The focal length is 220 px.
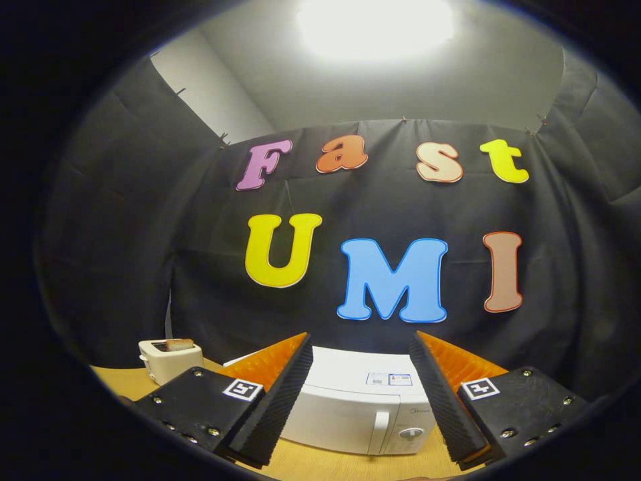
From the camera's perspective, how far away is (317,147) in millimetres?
894

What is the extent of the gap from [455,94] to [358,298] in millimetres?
2067

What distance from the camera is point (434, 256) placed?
0.57m

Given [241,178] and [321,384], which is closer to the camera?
[321,384]

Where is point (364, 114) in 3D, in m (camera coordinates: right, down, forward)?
(0.357, -1.426, 1.784)

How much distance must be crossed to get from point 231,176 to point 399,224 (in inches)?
32.83

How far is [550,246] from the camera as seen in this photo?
0.42 meters

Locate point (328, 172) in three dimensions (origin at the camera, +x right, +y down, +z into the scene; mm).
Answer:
(21, -301, 813)

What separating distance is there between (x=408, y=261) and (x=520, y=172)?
0.64 meters

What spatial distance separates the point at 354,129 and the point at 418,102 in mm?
1262

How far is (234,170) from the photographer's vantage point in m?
1.00

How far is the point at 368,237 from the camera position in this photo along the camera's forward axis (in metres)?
0.66

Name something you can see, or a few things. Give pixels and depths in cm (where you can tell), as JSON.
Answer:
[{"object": "round dial", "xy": [410, 433]}, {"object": "square printed marker", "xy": [242, 388], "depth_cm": 6.9}, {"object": "small sticker", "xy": [392, 380], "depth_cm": 31.2}, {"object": "white toaster", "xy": [170, 360]}, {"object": "bright ceiling light", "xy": [372, 27]}, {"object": "wooden table", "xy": [332, 463]}]

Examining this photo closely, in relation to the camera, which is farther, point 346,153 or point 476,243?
point 346,153

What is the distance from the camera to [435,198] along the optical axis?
631mm

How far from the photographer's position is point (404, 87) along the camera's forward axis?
1.35 metres

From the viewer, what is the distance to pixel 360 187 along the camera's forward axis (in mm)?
738

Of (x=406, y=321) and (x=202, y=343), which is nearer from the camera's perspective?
(x=406, y=321)
